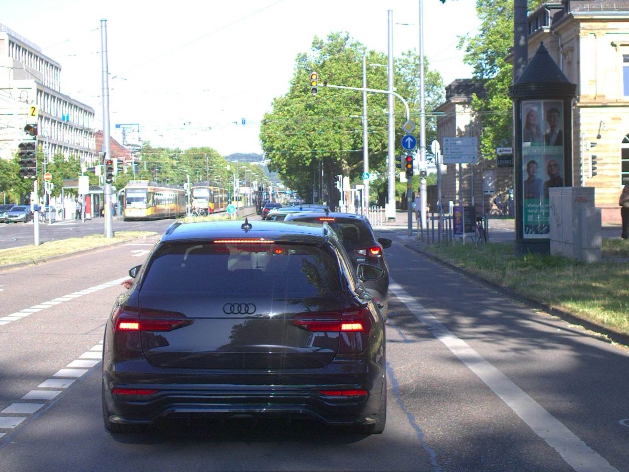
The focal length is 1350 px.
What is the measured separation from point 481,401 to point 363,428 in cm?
293

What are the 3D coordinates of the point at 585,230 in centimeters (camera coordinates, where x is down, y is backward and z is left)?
(-12, -2892, -581)

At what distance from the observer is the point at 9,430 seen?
366 inches

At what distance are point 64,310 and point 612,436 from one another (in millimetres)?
11643

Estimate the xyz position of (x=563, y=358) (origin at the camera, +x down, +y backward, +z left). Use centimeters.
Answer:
(126, -1397, -257)

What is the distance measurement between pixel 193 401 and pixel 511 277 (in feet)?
61.3

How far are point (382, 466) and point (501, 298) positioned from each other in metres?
15.4

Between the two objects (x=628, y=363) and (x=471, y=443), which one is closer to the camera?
(x=471, y=443)

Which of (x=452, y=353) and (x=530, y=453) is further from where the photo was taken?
(x=452, y=353)

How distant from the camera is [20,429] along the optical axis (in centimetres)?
940

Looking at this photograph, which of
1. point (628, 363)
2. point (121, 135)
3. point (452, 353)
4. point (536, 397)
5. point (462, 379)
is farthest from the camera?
point (121, 135)

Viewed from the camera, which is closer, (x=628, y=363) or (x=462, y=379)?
(x=462, y=379)

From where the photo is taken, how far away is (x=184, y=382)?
8.14 metres

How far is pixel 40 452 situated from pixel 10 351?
569 cm

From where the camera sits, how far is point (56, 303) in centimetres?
2064

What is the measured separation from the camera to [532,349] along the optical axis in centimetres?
1486

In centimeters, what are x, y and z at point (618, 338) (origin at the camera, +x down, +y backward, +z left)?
(121, -1596, -359)

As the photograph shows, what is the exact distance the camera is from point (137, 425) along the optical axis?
815 centimetres

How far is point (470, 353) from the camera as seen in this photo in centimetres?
1452

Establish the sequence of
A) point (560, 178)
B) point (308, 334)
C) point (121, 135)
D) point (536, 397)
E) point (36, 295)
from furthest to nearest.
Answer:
point (121, 135) > point (560, 178) > point (36, 295) > point (536, 397) > point (308, 334)

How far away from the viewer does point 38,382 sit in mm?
11791

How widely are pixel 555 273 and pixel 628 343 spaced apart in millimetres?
10903

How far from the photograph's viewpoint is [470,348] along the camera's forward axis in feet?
49.0
